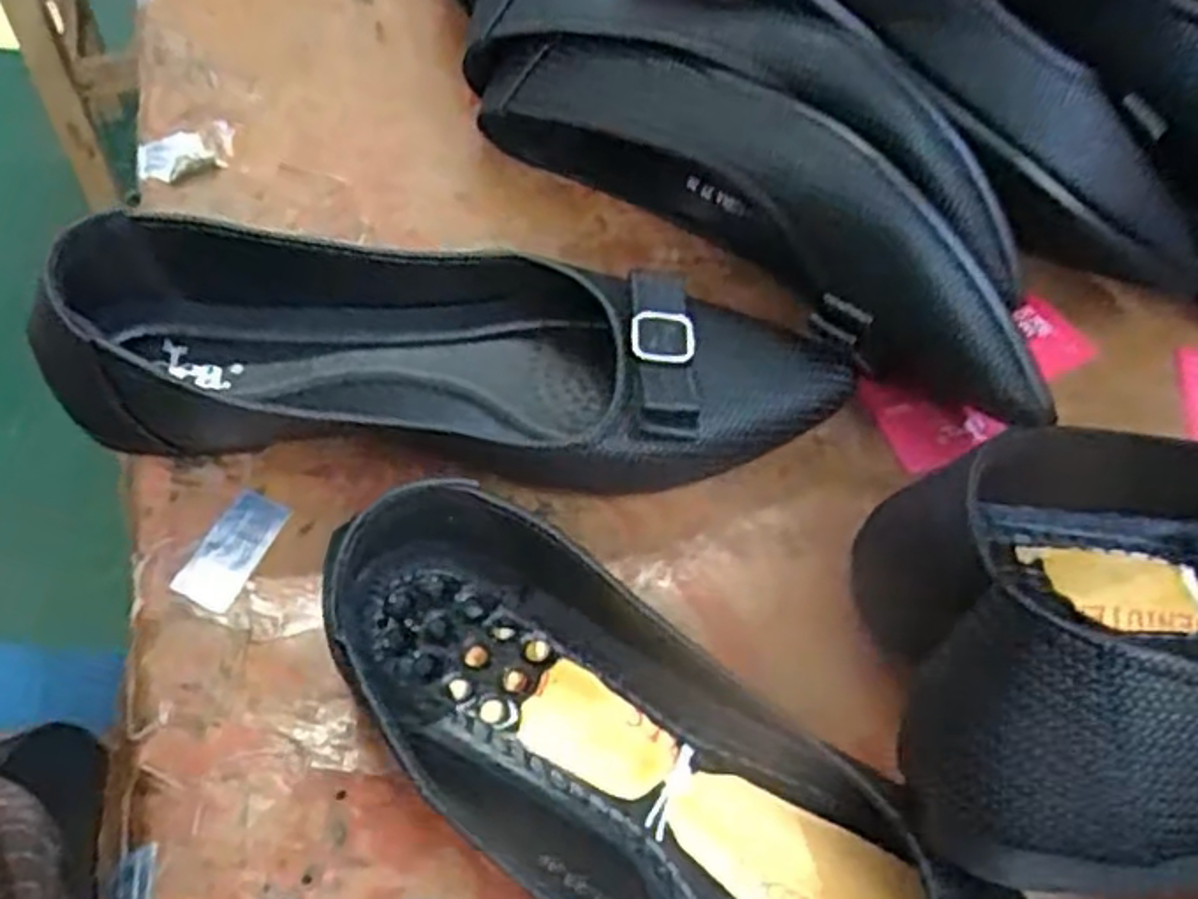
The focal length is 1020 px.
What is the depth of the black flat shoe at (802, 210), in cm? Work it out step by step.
Edges: (492, 72), (1052, 405)
Real size across the view: about 23.6 cm
Size in pixels = sqrt((1052 - 492)^2 + (405 - 72)^2) = 652 px
Depth = focal length * real size / size in pixels = 1020 * 23.6 / 652 = 36.9 cm
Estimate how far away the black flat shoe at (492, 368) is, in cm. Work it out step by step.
Edges: (31, 311), (846, 399)
Real size across the view: about 27.0 cm
Size in pixels = sqrt((846 - 31)^2 + (399 - 311)^2) = 820 px
Depth = focal length * real size / size in pixels = 1020 * 27.0 / 820 = 33.6 cm
